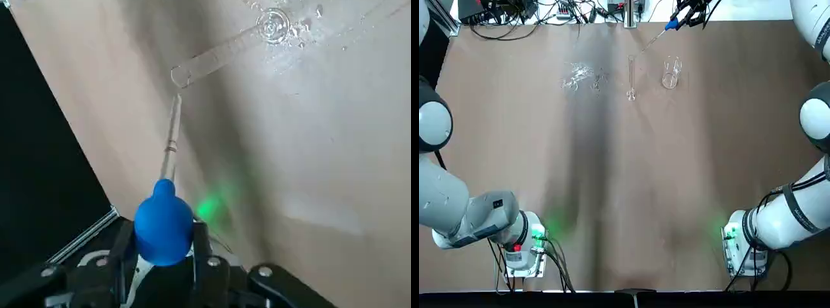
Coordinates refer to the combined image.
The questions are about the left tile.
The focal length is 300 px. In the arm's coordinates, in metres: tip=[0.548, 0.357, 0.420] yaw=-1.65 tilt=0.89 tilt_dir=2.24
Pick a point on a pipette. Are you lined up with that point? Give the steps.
Pipette: at (166, 203)
Spot straight below the gripper: (386, 26)
Offset right in the picture ≈ -0.002 m
Offset up in the picture ≈ 0.023 m, ignoring height (the point only appears below the landing spot because of the viewpoint)
Picture right, in the arm's axes = (cos(yaw), sin(yaw)) = (cos(-1.65), sin(-1.65)) = (-0.079, -0.997)
Picture up, in the arm's axes = (-sin(yaw), cos(yaw)) = (0.997, -0.079)
Move = offset right × picture right + offset up × picture up = -0.002 × (-0.079, -0.997) + 0.023 × (0.997, -0.079) = (0.023, 0.000) m
Target = tip + move = (0.548, 0.357) + (0.023, 0.000) = (0.571, 0.357) m
Distance to move = √(0.023² + 0.000²) = 0.023 m
Lined up (within 0.02 m)? 0.023 ≥ 0.02, so no
